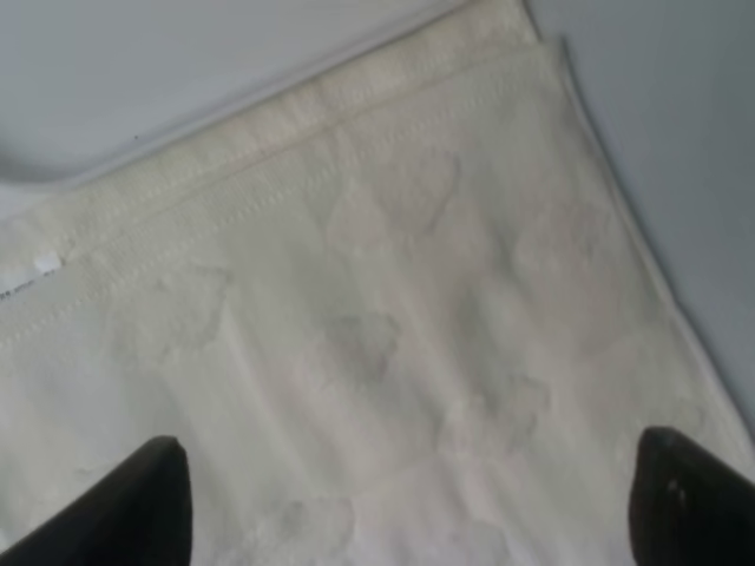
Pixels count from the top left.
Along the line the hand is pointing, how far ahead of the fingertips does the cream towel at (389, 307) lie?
0.118 m
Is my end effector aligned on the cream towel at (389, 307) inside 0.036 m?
yes
